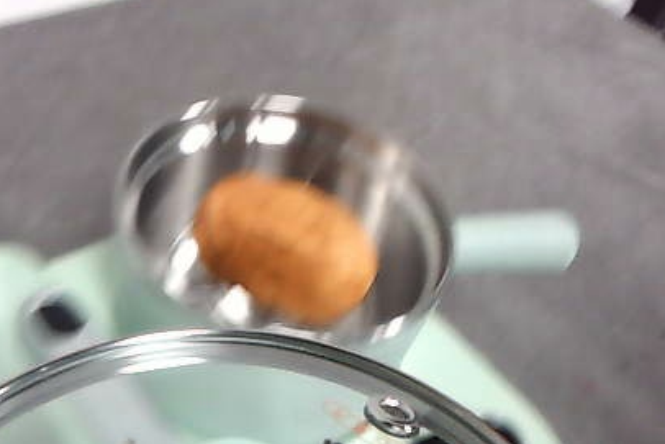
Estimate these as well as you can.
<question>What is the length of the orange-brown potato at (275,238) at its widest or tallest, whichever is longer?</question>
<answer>8.8 centimeters</answer>
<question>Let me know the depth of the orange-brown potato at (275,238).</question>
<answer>33.0 centimeters</answer>
